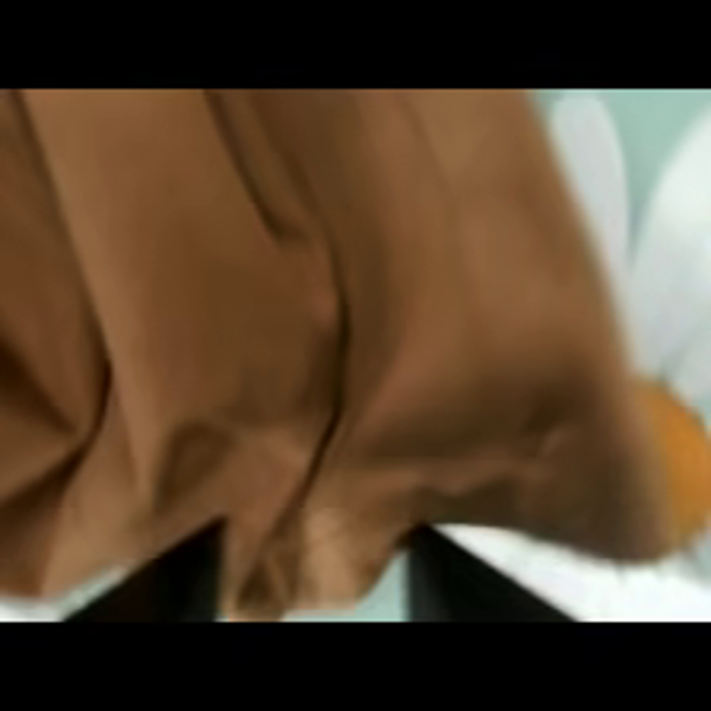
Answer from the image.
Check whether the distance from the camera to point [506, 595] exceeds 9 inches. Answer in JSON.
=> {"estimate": false}
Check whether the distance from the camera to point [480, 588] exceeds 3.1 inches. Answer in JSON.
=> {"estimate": true}
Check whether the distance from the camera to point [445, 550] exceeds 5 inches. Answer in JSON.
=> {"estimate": true}
